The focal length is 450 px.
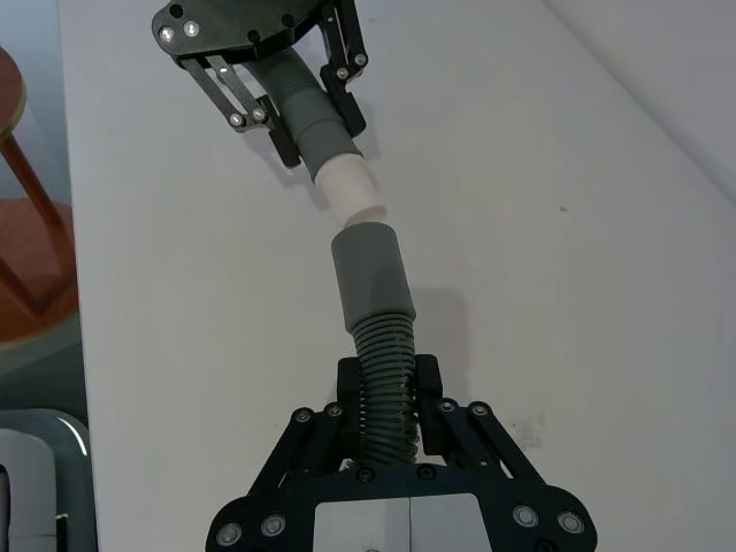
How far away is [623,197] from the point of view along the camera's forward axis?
0.344m

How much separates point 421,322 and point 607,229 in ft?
0.548

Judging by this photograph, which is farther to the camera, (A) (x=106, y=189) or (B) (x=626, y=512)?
(A) (x=106, y=189)

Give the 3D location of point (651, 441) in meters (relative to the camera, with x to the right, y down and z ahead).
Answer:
(0.147, 0.086, 0.234)

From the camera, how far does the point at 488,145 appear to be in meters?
0.353

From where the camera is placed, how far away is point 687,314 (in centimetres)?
29.0

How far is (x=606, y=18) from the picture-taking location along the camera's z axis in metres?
0.431

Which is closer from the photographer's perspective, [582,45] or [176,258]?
[176,258]

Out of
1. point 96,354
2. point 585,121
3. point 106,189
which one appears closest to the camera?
point 96,354

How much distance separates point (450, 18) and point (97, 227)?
365 mm

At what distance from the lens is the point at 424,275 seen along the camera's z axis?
0.281 metres

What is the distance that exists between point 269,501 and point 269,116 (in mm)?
163

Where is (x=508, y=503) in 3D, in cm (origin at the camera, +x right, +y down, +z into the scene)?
(3.1, 5.1, 10.0)

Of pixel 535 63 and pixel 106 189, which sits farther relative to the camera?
pixel 535 63

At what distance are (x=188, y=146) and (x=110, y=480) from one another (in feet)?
0.639

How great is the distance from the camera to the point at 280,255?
0.254 meters

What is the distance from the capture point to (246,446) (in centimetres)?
19.5

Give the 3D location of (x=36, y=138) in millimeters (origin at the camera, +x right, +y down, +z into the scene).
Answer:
(-775, -319, 1038)

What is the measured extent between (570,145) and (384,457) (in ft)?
1.047

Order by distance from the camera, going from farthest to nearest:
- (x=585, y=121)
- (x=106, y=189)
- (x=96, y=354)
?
(x=585, y=121) → (x=106, y=189) → (x=96, y=354)

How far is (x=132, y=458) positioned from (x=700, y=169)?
1.481 ft

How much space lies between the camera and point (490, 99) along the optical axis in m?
0.382

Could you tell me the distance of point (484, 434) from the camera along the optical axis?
0.135 meters
